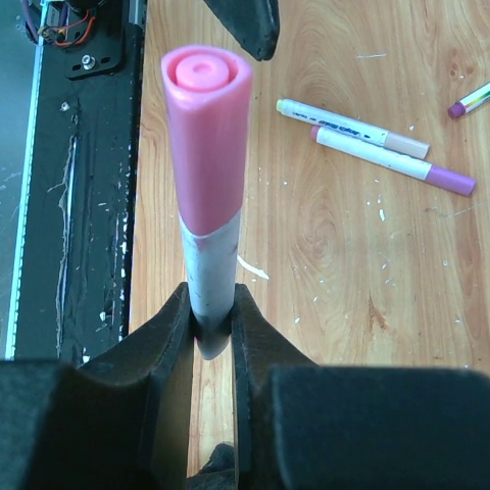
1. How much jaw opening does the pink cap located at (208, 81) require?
1.1 cm.
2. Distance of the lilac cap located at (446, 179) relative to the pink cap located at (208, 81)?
27.4 cm.
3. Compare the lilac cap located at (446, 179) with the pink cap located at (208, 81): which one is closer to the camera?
The pink cap.
